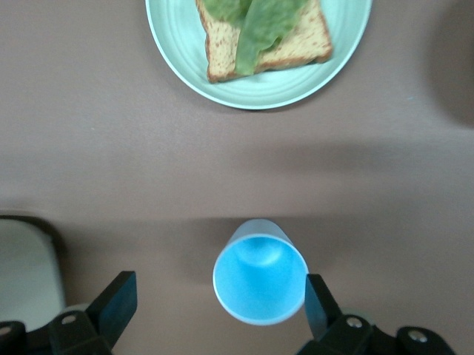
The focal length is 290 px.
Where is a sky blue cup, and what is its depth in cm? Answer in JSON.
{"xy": [261, 270], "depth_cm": 30.7}
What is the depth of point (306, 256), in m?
0.31
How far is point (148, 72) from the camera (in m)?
0.29
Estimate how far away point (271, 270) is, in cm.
30.1
